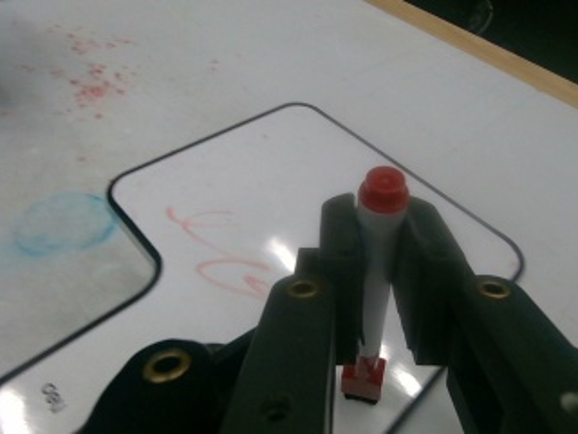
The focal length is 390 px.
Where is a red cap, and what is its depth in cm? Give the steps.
Pixel: (383, 194)
Opposite edges: (360, 189), (407, 189)
Span in pixels = 407 − 360 = 47 px
Physical span ≈ 1.1 cm
Depth = focal length × physical span ÷ span in pixels = 390 × 1.1 ÷ 47 = 9.1 cm
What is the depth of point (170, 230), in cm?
21.0
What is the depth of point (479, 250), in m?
0.229
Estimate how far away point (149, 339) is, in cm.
17.1
